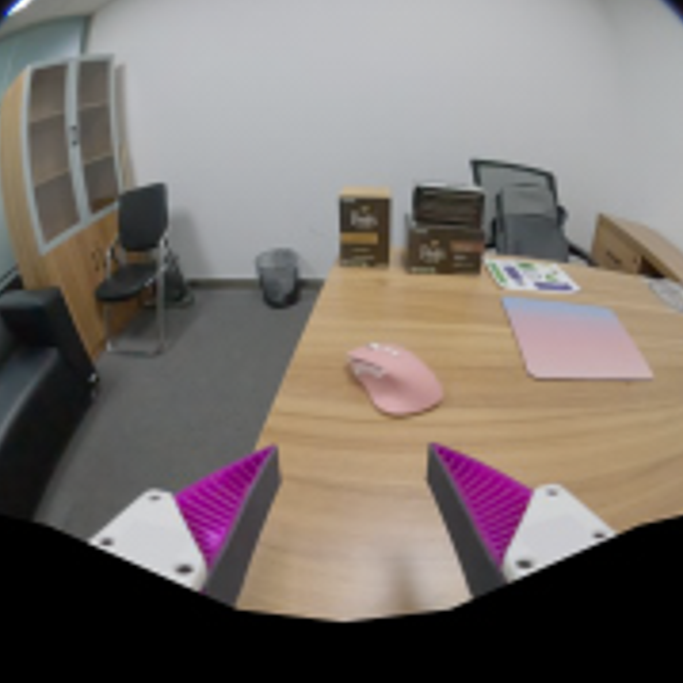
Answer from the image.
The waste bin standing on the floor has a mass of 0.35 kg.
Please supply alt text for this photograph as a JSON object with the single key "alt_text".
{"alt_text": "A two-fingered gripper facing a wooden office desk with assorted items on it"}
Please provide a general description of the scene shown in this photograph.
The photograph shows an office with pale walls and a wooden desk, viewed from above a gripper with two magenta-ribbed fingers. Several items rest on the desk, including a computer mouse, a mouse pad and some dark boxes. Seating, a tall cabinet and a waste bin are visible around the room.
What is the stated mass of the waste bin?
The stated mass of the waste bin is 0.35 kg.
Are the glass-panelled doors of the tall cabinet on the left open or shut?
They are shut.
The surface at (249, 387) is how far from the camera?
approximately 1.40m
